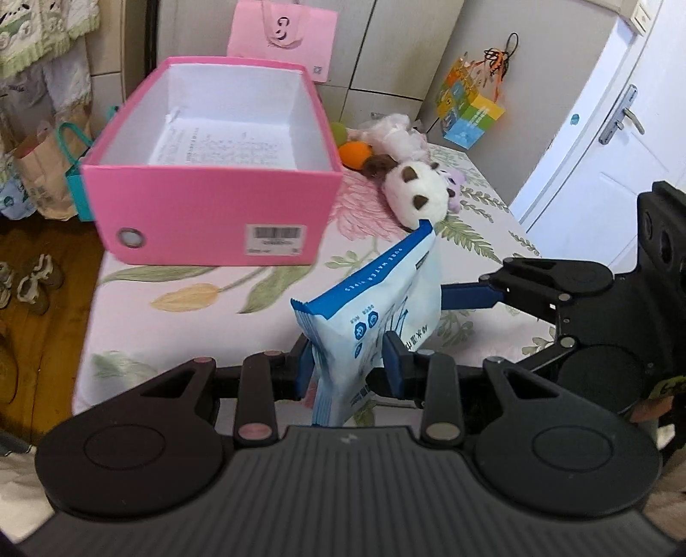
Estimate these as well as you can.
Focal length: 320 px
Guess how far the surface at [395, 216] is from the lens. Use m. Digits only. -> 0.399
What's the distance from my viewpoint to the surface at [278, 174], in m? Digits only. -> 0.216
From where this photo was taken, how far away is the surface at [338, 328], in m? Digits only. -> 0.131
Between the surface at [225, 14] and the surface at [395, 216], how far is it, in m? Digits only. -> 0.903
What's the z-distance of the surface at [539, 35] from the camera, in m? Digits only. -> 0.626
